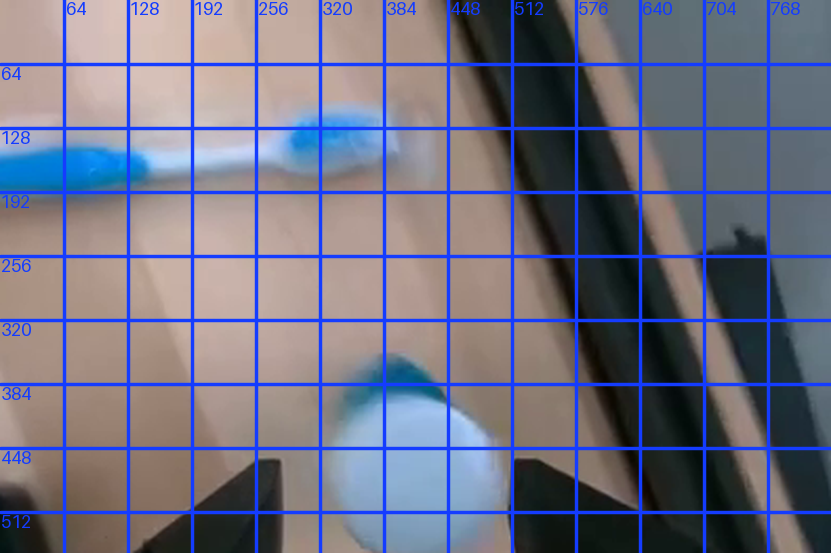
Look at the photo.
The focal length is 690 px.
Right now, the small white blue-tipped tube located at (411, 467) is 2 cm from the gripper tips.
